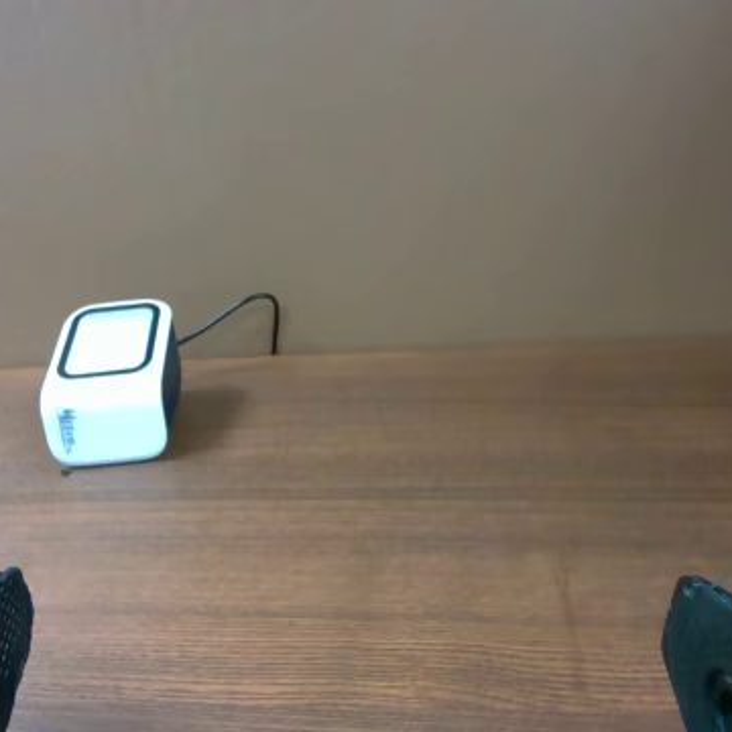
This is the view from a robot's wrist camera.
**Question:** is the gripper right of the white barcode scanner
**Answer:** yes

